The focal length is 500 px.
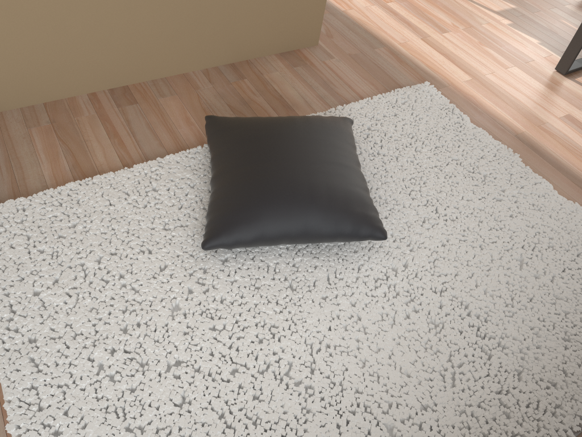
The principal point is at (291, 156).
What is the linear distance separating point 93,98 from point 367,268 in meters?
1.31

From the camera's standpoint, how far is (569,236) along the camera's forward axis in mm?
1822

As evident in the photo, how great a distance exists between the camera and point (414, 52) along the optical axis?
272cm

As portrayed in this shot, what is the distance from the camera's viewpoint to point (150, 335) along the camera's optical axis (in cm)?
135

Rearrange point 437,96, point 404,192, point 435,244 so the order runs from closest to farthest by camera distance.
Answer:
point 435,244 → point 404,192 → point 437,96

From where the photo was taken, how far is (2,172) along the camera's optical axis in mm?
1732

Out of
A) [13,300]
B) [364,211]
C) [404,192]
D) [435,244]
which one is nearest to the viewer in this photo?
[13,300]

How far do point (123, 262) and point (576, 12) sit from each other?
336 centimetres

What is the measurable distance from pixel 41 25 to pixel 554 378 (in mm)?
2024

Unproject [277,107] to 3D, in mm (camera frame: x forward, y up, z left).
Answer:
(2203, 217, 61)

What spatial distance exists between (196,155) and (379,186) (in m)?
0.70

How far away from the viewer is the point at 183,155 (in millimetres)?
1862

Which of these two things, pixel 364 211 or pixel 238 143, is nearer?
pixel 364 211

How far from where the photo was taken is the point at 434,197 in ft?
6.16

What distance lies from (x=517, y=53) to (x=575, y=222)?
1.31 m

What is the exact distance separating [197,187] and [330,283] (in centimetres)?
57

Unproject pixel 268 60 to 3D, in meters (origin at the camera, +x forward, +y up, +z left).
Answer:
(2.47, 0.48, 0.11)

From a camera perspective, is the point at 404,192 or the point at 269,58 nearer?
the point at 404,192

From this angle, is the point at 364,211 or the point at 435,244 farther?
the point at 435,244

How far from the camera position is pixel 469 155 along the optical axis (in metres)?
2.08

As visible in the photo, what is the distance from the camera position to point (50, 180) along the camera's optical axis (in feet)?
5.69

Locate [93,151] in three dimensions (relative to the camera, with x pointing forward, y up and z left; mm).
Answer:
(1862, 20, 735)

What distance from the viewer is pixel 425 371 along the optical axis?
139 centimetres
